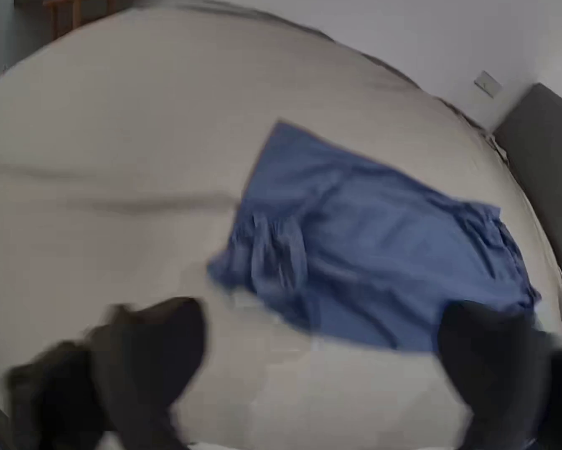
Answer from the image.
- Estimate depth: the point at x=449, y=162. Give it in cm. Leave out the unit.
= 53.6
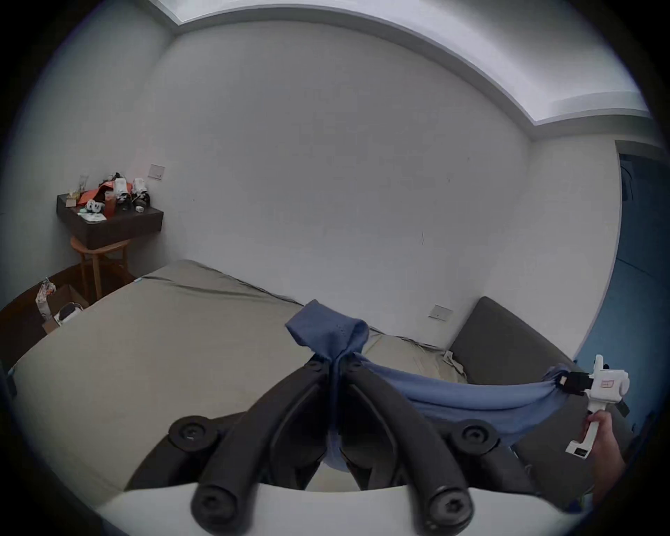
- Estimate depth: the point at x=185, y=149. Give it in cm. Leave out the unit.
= 86.2
